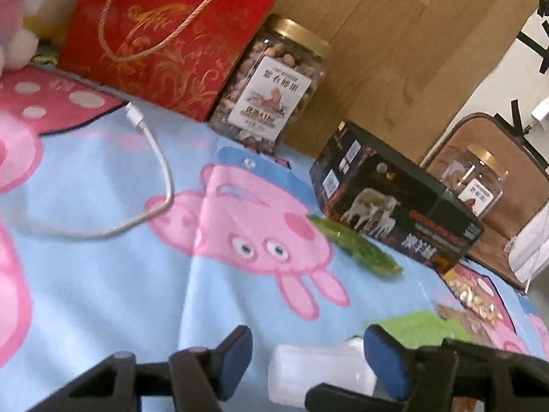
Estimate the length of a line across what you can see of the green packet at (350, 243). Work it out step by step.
Real size ≈ 10.4 cm
Opposite edges: (309, 215), (397, 275)
Size in the image = sqrt((397 - 309)^2 + (275 - 215)^2) = 107 px
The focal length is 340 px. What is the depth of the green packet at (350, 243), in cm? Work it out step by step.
Depth = focal length * real size / size in the image = 340 * 10.4 / 107 = 33.0 cm
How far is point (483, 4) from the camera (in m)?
0.396
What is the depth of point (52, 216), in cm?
14.5
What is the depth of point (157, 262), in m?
0.173
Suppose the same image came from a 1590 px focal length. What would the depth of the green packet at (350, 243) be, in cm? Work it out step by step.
Depth = focal length * real size / size in the image = 1590 * 10.4 / 107 = 154.5 cm
